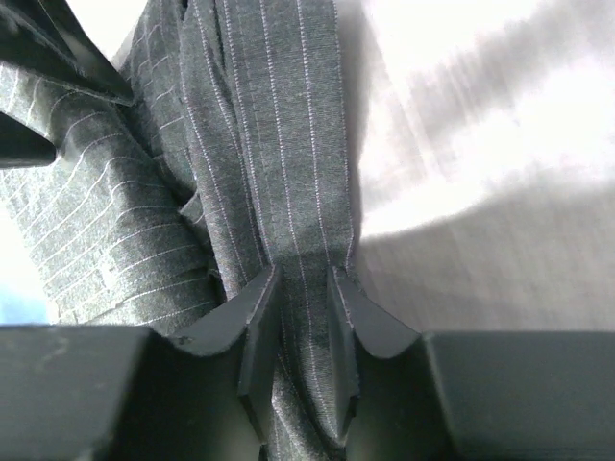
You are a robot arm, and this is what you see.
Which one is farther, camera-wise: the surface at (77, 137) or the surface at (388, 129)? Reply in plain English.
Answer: As for the surface at (77, 137) and the surface at (388, 129), the farther away is the surface at (77, 137).
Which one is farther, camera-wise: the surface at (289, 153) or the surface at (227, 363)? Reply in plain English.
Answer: As for the surface at (289, 153) and the surface at (227, 363), the farther away is the surface at (289, 153).
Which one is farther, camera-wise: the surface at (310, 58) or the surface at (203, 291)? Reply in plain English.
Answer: As for the surface at (310, 58) and the surface at (203, 291), the farther away is the surface at (203, 291).
